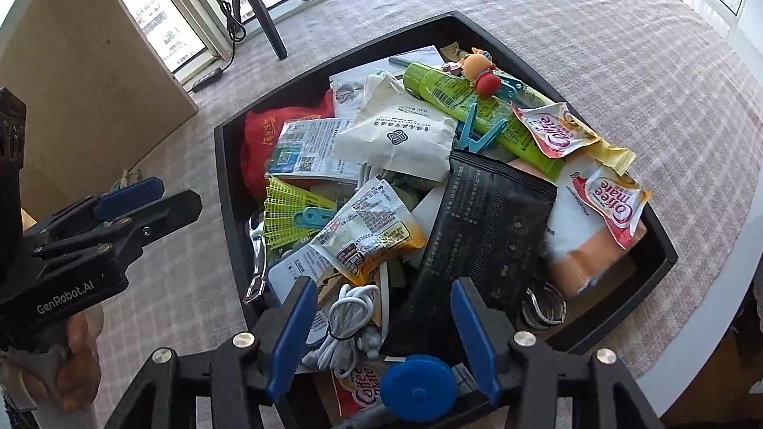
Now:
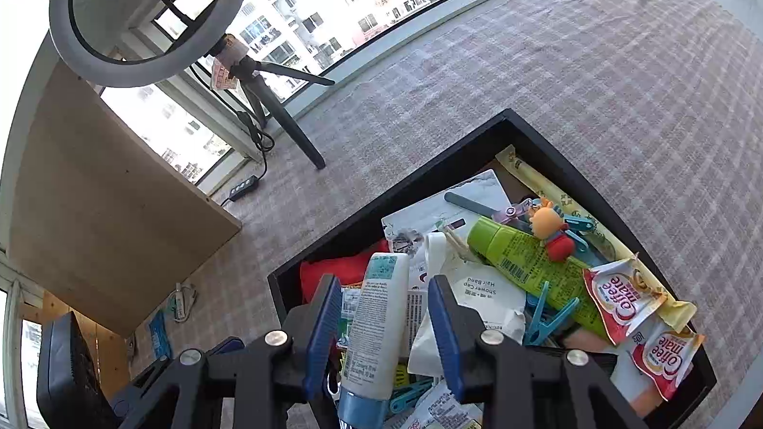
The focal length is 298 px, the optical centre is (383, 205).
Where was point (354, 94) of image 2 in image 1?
[325, 8]
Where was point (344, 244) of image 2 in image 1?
[289, 97]
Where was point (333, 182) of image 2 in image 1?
[291, 67]
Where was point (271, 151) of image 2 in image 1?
[240, 46]
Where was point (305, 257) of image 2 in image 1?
[252, 107]
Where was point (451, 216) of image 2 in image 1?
[394, 72]
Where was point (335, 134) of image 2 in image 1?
[301, 35]
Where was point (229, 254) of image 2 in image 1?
[181, 134]
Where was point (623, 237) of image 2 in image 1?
[553, 98]
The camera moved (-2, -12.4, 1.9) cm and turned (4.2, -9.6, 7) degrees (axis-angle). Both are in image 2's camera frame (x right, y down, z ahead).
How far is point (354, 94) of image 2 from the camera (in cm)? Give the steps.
Same point in image 1: (325, 8)
Lens distortion: too large to triangulate
Depth ≈ 45.0 cm
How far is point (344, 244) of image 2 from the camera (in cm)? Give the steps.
Same point in image 1: (289, 97)
Lens distortion: too large to triangulate
Depth ≈ 30.3 cm
